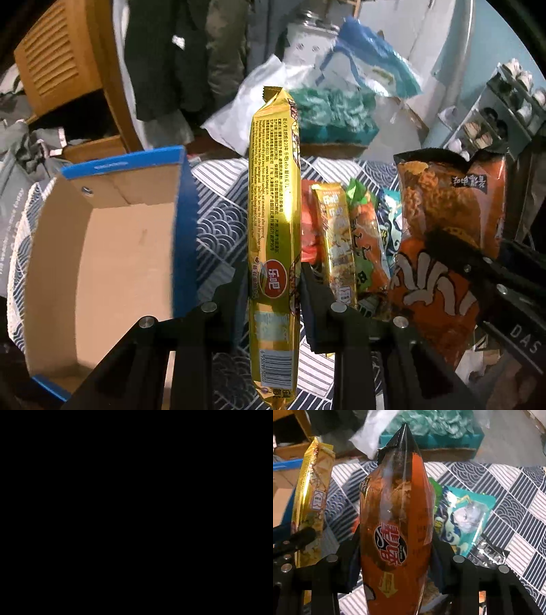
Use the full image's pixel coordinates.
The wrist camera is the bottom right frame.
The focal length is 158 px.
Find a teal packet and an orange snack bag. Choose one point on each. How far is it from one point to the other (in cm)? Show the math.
Teal packet: at (466, 516), depth ~ 23.0 cm
Orange snack bag: at (396, 528), depth ~ 8.4 cm
Offset in the image plane ~ 11.3 cm
Depth offset = 23.0 - 8.4 = 14.6 cm
Straight-line distance = sqrt(offset in the image plane**2 + depth offset**2) = sqrt(11.3**2 + 14.6**2) = 18.5 cm
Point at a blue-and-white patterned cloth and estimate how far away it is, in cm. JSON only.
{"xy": [529, 508], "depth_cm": 28.1}
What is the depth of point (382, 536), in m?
0.085
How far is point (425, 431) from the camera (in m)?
0.386
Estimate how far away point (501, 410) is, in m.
1.142
